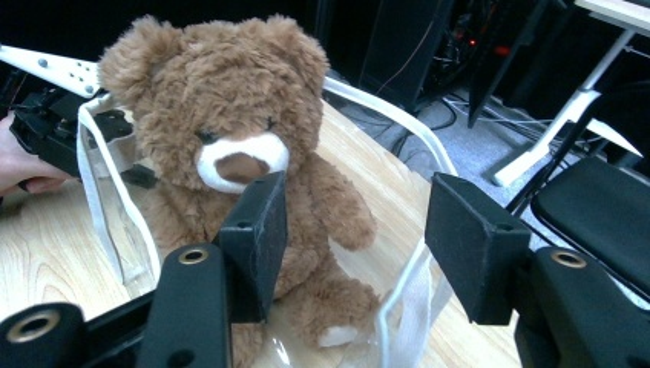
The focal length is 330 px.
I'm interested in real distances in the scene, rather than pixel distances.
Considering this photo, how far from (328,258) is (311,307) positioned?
0.159 feet

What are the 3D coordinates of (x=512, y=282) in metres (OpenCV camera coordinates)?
(0.042, 0.022, 0.073)

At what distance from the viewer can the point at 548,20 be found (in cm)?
161.6

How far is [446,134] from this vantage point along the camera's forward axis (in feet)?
5.66

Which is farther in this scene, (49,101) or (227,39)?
(49,101)

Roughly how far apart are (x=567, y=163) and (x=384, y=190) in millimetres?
1605

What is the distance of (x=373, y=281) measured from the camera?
38.5 centimetres

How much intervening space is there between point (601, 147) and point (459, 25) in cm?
95.3

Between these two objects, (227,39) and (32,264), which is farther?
(32,264)

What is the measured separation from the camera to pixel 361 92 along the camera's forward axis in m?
0.28

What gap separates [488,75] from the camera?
1.60 metres

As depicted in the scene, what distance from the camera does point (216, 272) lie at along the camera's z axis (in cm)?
6.4

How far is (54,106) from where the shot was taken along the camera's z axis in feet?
0.97

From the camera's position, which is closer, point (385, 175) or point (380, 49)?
point (385, 175)

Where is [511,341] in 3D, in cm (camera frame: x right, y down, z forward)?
(20.2, 17.0, 35.7)

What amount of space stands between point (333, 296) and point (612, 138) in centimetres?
169.0

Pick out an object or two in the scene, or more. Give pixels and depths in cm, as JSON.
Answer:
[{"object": "white handle", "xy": [414, 299], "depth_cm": 20.1}]

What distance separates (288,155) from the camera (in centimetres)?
23.5
